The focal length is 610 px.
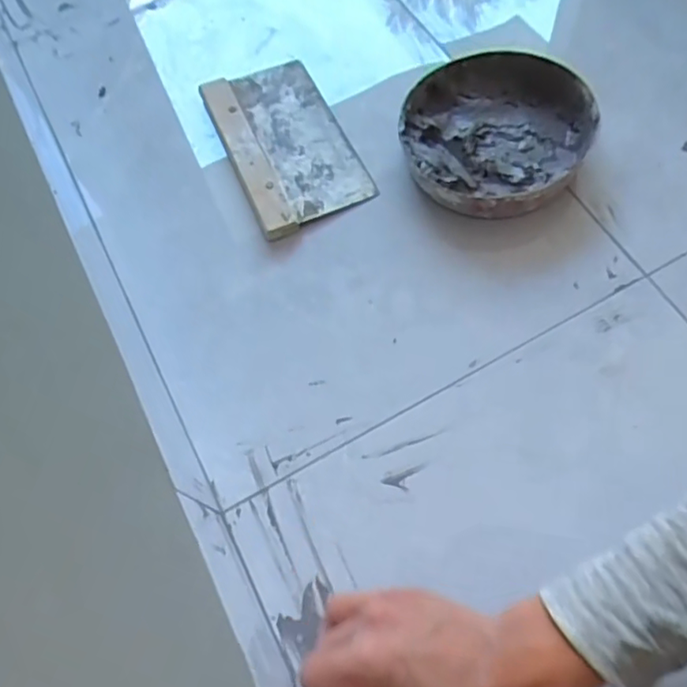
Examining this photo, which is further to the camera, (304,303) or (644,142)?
(644,142)

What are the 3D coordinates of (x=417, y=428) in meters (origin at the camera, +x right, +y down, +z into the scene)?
(0.058, 0.067, 0.481)

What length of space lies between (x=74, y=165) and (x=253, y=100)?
194mm

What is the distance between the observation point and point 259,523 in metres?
0.46

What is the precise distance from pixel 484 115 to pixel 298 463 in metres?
0.37

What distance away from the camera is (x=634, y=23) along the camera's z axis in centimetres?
64.0

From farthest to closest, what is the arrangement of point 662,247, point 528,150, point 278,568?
point 528,150
point 662,247
point 278,568

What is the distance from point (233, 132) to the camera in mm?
608

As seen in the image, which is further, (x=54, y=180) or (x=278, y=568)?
(x=54, y=180)

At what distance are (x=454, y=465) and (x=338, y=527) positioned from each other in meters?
0.10

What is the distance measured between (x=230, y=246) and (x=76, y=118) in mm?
259

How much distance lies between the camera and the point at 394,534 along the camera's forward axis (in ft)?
1.49

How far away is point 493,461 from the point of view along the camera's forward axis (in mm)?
469

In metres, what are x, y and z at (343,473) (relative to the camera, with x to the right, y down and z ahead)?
(0.000, 0.101, 0.475)

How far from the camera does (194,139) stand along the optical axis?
1.984 feet

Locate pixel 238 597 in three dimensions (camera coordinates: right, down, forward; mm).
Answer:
(-75, 182, 437)

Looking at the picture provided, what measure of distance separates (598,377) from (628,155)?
0.24m

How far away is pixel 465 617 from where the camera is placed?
0.36 meters

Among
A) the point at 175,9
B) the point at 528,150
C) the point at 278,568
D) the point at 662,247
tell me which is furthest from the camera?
the point at 175,9

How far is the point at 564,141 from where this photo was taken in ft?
1.88

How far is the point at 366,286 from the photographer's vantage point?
1.757 feet

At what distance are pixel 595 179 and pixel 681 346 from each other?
16.8 cm

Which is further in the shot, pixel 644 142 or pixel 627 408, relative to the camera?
pixel 644 142
